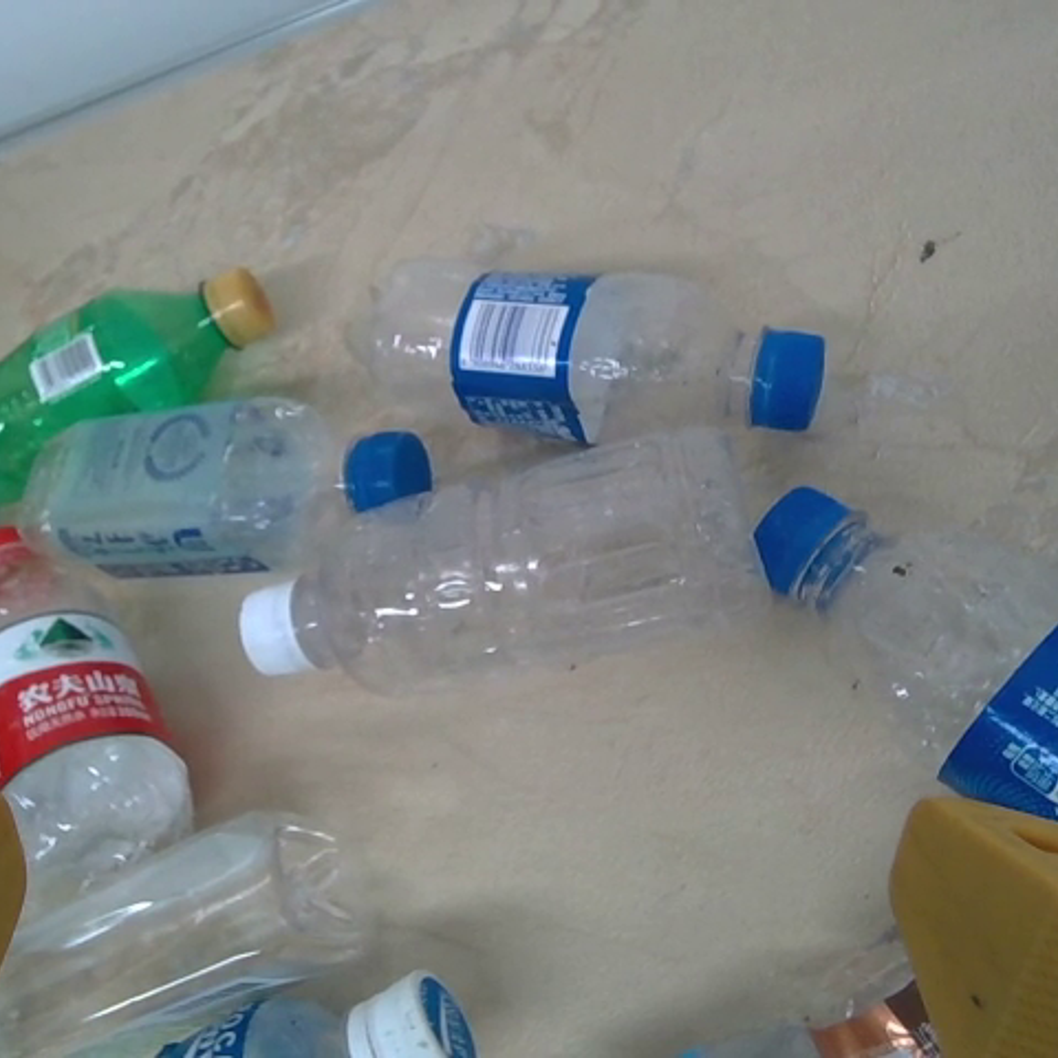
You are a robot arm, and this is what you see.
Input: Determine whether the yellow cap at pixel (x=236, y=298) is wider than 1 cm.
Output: yes
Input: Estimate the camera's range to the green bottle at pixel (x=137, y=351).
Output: The camera is 35 cm from the green bottle at pixel (x=137, y=351).
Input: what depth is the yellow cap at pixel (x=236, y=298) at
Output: Estimated at 36 cm.
